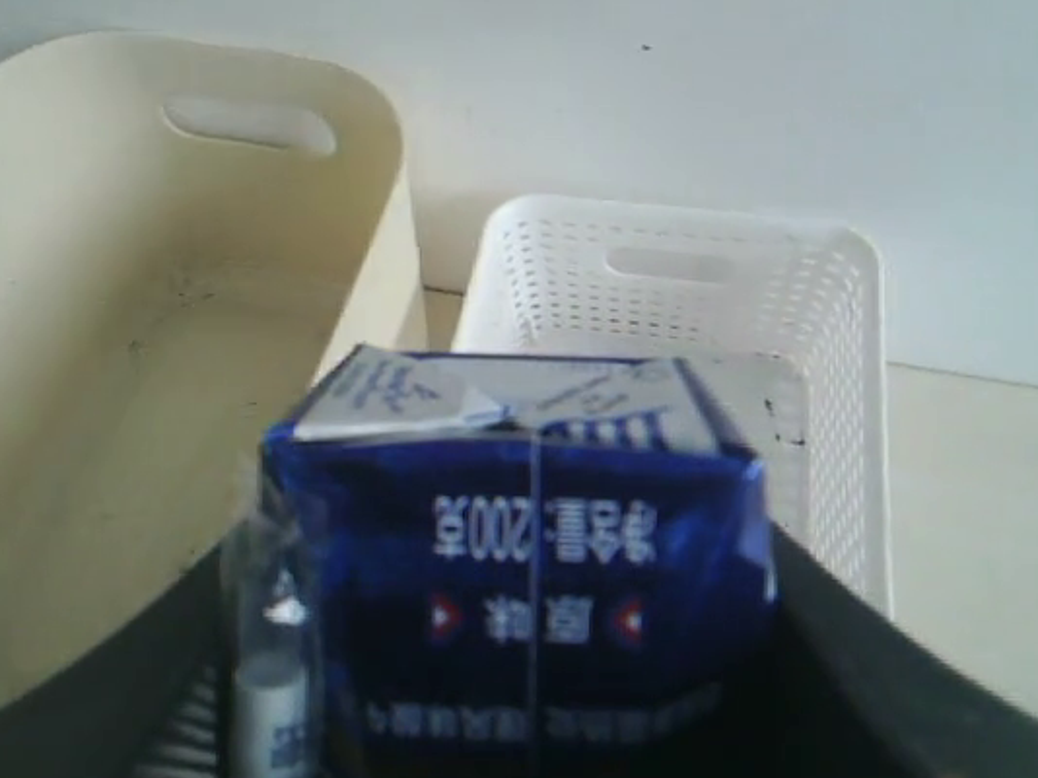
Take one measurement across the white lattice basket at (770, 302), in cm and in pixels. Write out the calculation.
Real span ≈ 15.8 cm
Opposite edges: (512, 202), (883, 430)
Apparent span = √((883 - 512)² + (430 - 202)²) = 435 px
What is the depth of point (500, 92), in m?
0.346
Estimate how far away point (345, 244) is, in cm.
43.6
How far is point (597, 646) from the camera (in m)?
0.080
